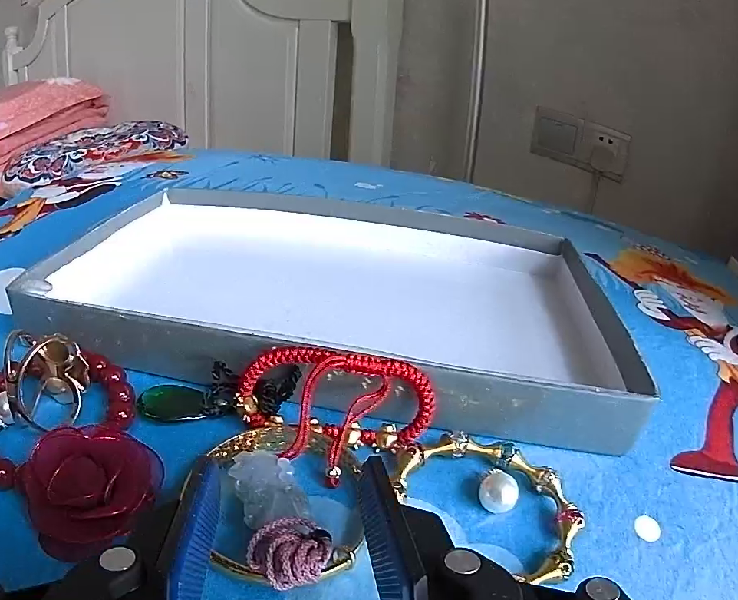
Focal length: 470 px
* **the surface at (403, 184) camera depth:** 50 centimeters
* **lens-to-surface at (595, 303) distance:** 25 centimeters
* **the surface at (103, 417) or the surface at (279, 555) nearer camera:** the surface at (279, 555)
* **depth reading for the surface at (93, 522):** 11 centimeters
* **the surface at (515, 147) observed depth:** 81 centimeters
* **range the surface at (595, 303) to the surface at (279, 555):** 21 centimeters
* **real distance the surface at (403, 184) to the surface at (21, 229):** 38 centimeters
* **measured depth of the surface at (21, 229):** 33 centimeters
